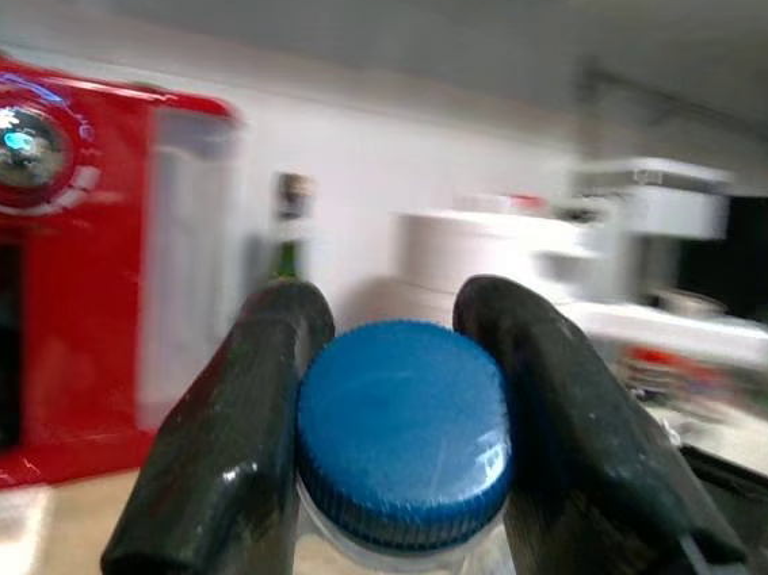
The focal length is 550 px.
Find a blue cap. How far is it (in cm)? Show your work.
Pixel: (401, 434)
Endpoints: (299, 457), (510, 432)
Apparent span = sqrt((510 - 299)^2 + (457 - 432)^2) = 212 px
Actual span: about 2.6 cm
Depth = focal length * actual span / apparent span = 550 * 2.6 / 212 = 6.7 cm
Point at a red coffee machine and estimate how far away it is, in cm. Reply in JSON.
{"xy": [31, 265], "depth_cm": 34.0}
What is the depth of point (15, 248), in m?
0.365
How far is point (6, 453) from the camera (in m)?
0.356
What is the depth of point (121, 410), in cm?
37.3
